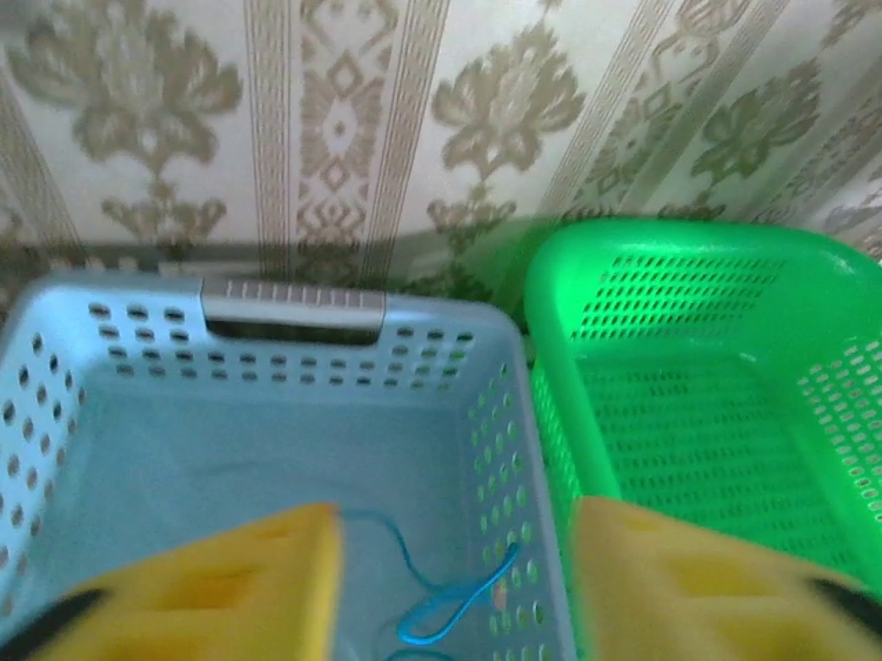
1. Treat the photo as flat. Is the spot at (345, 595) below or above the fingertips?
In the photo, the spot at (345, 595) is below the fingertips.
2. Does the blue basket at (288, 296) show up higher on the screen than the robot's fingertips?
Yes.
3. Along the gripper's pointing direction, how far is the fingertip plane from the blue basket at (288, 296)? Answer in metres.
The blue basket at (288, 296): 0.153 metres.
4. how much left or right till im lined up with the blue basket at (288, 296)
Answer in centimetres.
Looks like 7.3 centimetres to the left.
